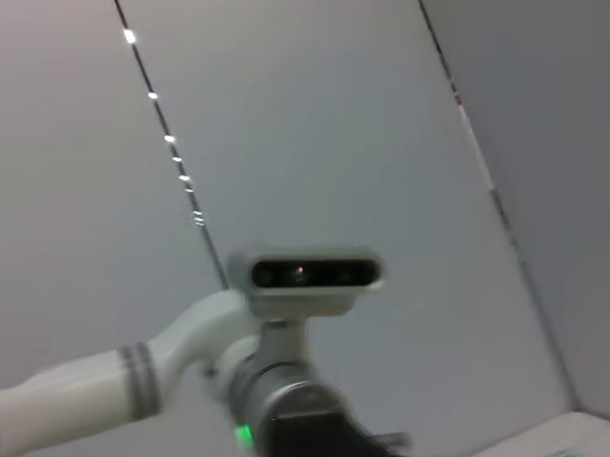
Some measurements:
**What is the Euclidean distance between the point at (560, 299) and the point at (218, 14)?
Options: 186 cm | 60 cm | 105 cm | 34 cm**
60 cm

**From this vantage point, how far off is the point at (222, 288)?
Options: 312 cm | 610 cm | 160 cm | 82 cm**
82 cm

**How far does the point at (218, 14) lie from the point of view of this shot?
Options: 83 cm | 149 cm**
83 cm

**What's the camera's distance to the point at (410, 394)?
Options: 52 cm | 84 cm**
84 cm

**What is the distance between the camera and the point at (164, 97)?
Options: 194 cm | 53 cm | 126 cm | 82 cm**
82 cm

**In this picture, how far from the camera is the point at (45, 81)?
Options: 79 cm | 153 cm**
79 cm

